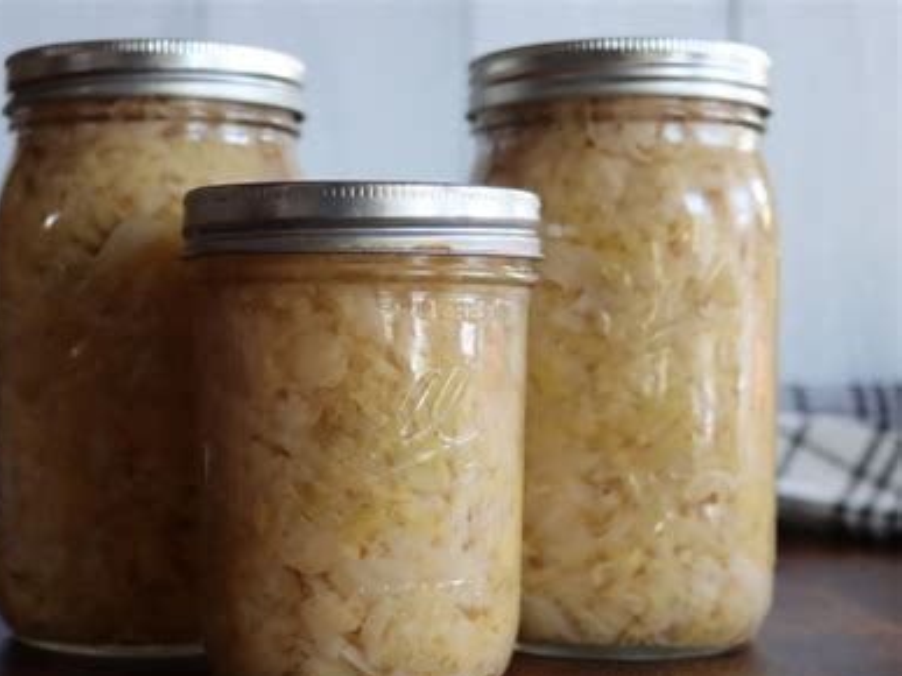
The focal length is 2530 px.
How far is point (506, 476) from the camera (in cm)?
67.7
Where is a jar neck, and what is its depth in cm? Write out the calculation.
Location: (159, 115)
Opposite edges: (10, 113), (299, 120)
Size in the image = √((299 - 10)² + (120 - 113)²) = 289 px
Physical size ≈ 8.2 cm
Distance = focal length · physical size / size in the image = 2530 · 8.2 / 289 = 71.8 cm
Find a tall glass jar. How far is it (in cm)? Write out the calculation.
Location: (113, 329)
Opposite edges: (71, 651), (145, 40)
Size in the image = √((145 - 71)² + (651 - 40)²) = 615 px
Physical size ≈ 17.5 cm
Distance = focal length · physical size / size in the image = 2530 · 17.5 / 615 = 72.0 cm
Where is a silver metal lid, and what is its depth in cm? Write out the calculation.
Location: (362, 220)
Opposite edges: (185, 215), (534, 220)
Size in the image = √((534 - 185)² + (220 - 215)²) = 349 px
Physical size ≈ 9.0 cm
Distance = focal length · physical size / size in the image = 2530 · 9.0 / 349 = 65.2 cm
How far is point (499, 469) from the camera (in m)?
0.67
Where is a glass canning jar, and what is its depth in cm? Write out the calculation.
Location: (644, 339)
Opposite edges: (630, 40), (658, 656)
Size in the image = √((658 - 630)² + (656 - 40)²) = 617 px
Physical size ≈ 17.6 cm
Distance = focal length · physical size / size in the image = 2530 · 17.6 / 617 = 72.2 cm
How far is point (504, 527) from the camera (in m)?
0.68
